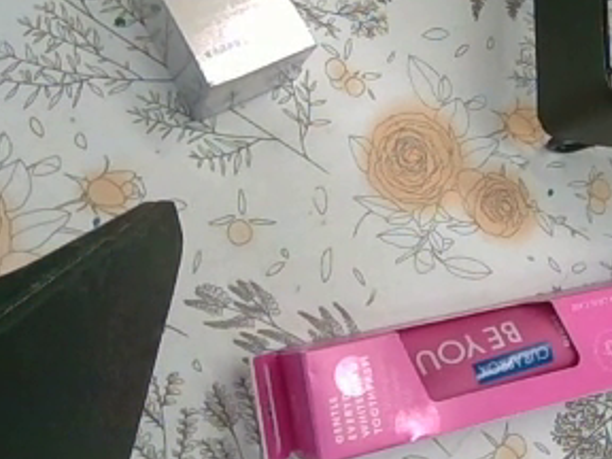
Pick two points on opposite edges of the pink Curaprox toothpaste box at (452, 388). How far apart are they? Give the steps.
Physical size ≈ 3.8 cm
Edge pixels: (439, 321), (461, 428)
Size in the image = √((461 − 439)² + (428 − 321)²) = 109 px
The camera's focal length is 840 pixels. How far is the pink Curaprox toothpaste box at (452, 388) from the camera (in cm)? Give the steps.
Distance = focal length × physical size / size in the image = 840 × 3.8 / 109 = 29.3 cm
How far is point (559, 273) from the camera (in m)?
0.350
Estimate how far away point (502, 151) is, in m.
0.357
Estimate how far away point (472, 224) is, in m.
0.342
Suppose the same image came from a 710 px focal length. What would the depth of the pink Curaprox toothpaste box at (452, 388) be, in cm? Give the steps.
Distance = focal length × physical size / size in the image = 710 × 3.8 / 109 = 24.8 cm
